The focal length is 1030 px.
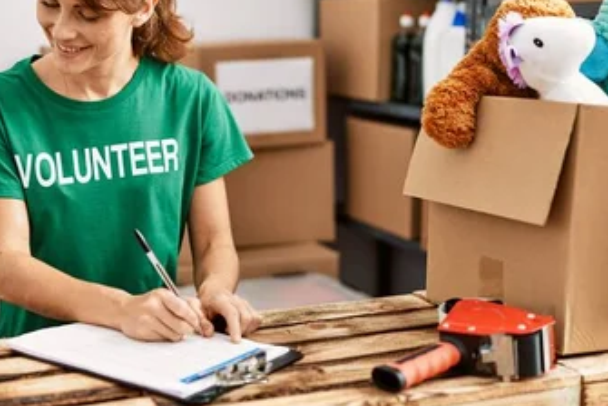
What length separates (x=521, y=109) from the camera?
1266 millimetres

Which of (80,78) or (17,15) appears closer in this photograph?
(80,78)

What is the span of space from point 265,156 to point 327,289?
47cm

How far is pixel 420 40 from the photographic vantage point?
10.5ft

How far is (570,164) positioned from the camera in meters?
1.22

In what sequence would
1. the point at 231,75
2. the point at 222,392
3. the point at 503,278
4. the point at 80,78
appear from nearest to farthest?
1. the point at 222,392
2. the point at 503,278
3. the point at 80,78
4. the point at 231,75

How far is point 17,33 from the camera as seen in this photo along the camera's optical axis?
11.0ft

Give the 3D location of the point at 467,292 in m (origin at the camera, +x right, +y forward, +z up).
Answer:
(0.22, 1.41, -0.12)

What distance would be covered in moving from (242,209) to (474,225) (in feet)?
6.42

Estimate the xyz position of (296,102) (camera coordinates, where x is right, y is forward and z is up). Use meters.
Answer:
(-0.02, 3.33, 0.32)

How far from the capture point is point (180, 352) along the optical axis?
4.08ft

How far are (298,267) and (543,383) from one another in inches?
84.5

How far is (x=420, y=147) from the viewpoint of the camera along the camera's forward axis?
1.43 metres

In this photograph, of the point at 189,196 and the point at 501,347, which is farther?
the point at 189,196

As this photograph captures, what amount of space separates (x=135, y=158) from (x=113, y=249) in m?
0.16

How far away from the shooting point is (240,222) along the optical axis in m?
3.30

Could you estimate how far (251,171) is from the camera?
10.9 feet

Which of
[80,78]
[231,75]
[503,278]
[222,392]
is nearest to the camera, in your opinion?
[222,392]

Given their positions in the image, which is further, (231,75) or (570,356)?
(231,75)

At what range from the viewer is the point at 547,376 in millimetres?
1203

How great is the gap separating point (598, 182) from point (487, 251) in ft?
0.63

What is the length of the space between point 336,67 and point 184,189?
1.77m

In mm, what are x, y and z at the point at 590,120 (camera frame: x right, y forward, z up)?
(324, 1206, 94)
